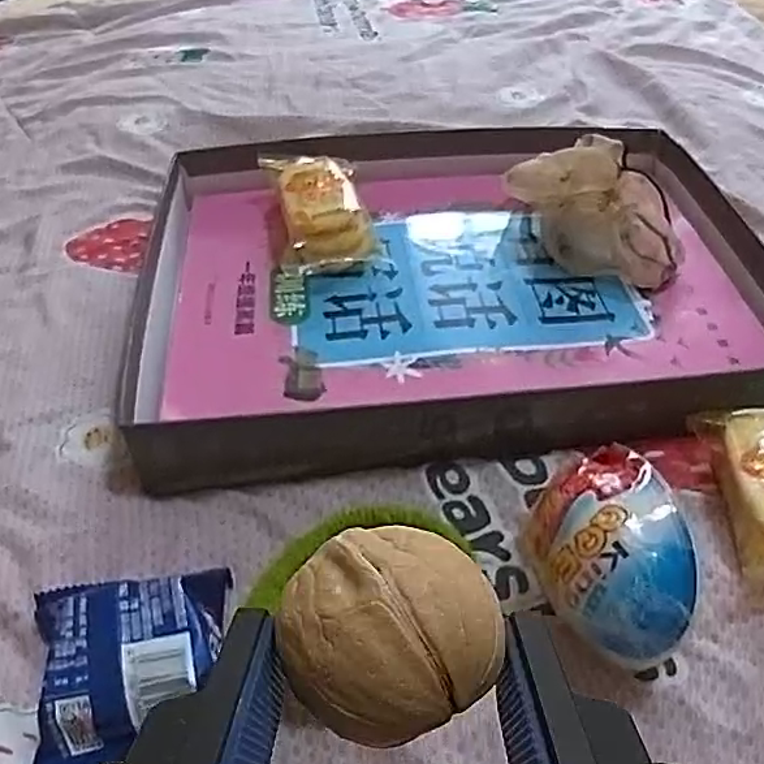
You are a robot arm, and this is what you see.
<question>After img = np.fliplr(img), which side of the yellow snack packet near (319, 211) is the beige pouch near (592, 218) on, left or right?
A: right
B: left</question>
<answer>B</answer>
<question>If a ripple spread out evenly in all directions from the camera, which object would it pass first, the beige pouch near (592, 218) or the blue egg toy near (625, 556)?
A: the blue egg toy
B: the beige pouch</question>
<answer>A</answer>
<question>Select true or false: the yellow snack packet near (319, 211) is to the left of the blue egg toy near (625, 556).
A: false
B: true</question>
<answer>B</answer>
<question>If a caption for this image read 'the blue egg toy near (625, 556) is on the left, the walnut near (391, 634) is on the right', would the caption contain an error?
A: yes
B: no</question>
<answer>A</answer>
<question>If the arm drove the camera straight at either of the yellow snack packet near (319, 211) or the blue packet near (124, 660) at the same speed, which would leave more time to stop before impact?
A: the yellow snack packet
B: the blue packet</question>
<answer>A</answer>
